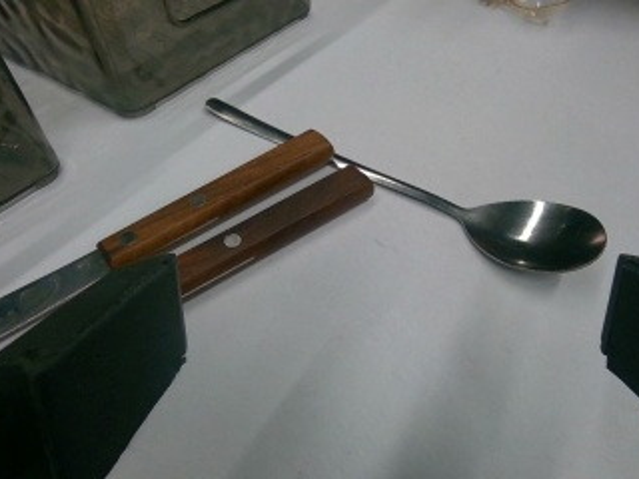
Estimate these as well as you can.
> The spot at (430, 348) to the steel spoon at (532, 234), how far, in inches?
Looks like 2.4 in.
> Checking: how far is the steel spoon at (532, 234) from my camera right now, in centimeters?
Around 15.8 cm.
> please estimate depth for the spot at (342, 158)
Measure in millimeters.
Somewhere near 196 mm.
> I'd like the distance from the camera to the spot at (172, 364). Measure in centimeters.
Somewhere near 8.5 cm.
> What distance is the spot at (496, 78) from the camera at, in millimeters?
Its depth is about 246 mm.
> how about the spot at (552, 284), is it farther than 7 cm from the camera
Yes
